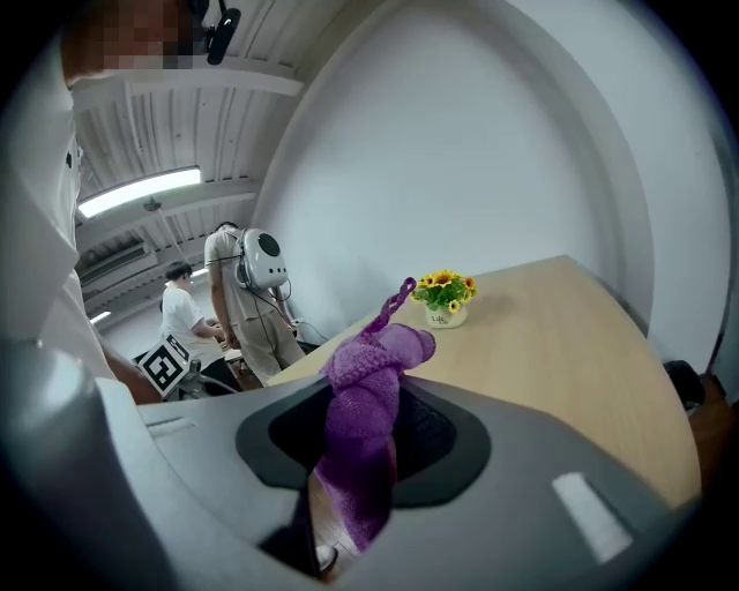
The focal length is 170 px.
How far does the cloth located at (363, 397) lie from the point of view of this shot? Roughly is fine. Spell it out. eight centimetres
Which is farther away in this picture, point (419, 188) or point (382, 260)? point (382, 260)
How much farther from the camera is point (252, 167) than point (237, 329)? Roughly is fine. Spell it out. ninety-six centimetres
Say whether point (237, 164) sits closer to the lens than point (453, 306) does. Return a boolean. false
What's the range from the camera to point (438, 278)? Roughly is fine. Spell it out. forty-six centimetres
